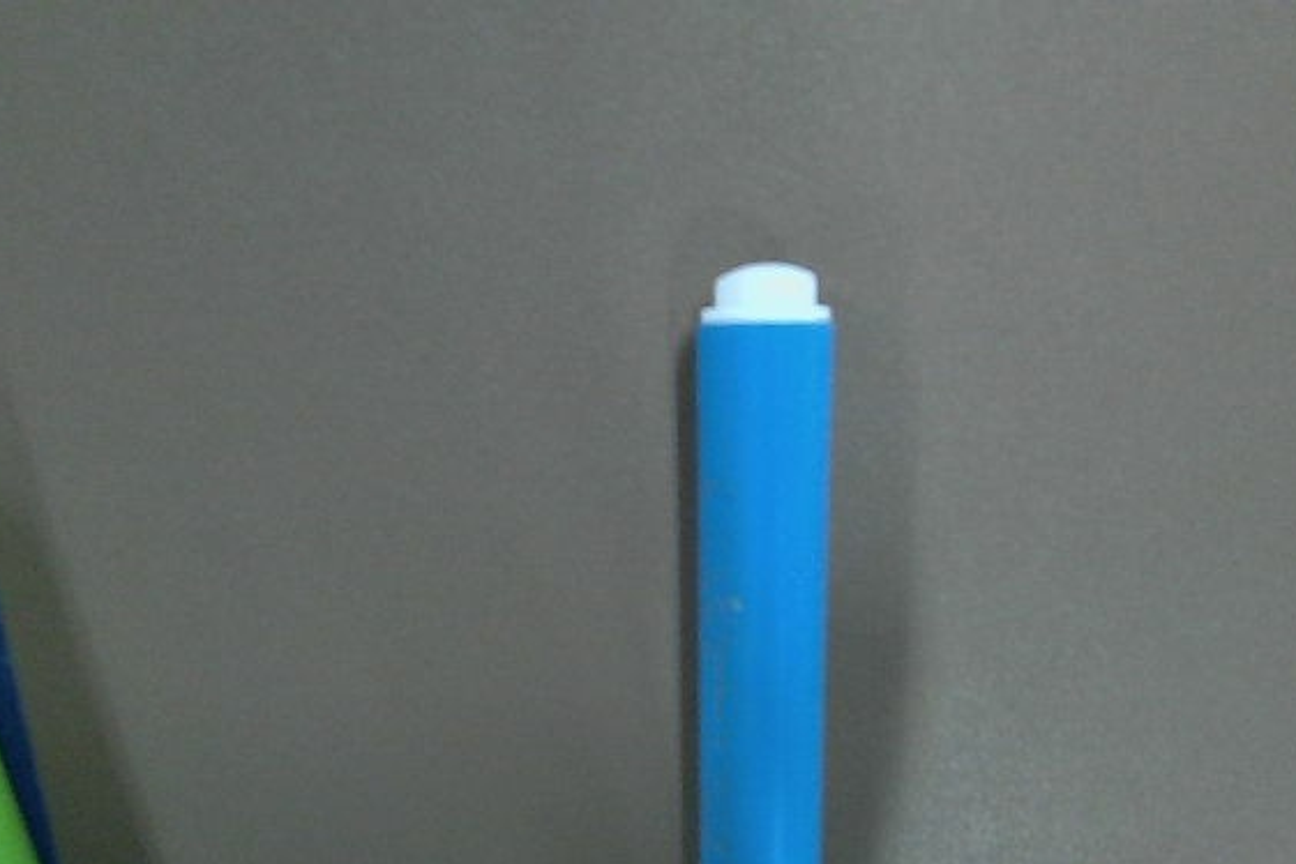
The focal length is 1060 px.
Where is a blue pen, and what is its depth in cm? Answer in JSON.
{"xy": [764, 369], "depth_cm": 11.5}
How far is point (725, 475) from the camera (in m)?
0.12
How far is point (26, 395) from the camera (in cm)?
12.6
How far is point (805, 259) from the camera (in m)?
0.13
